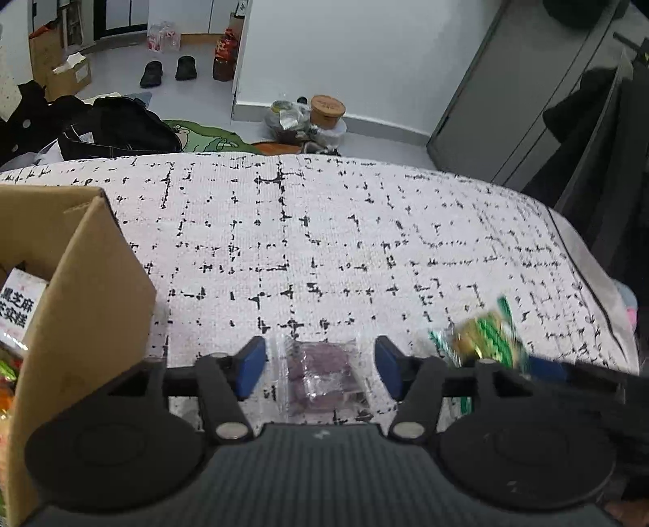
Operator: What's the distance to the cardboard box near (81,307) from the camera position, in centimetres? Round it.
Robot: 8
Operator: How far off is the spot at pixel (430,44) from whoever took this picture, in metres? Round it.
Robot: 0.90
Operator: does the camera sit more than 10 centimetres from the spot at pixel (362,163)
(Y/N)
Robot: Y
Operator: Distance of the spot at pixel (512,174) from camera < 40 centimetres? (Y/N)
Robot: N
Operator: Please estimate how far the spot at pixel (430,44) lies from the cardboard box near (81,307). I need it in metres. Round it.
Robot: 1.34
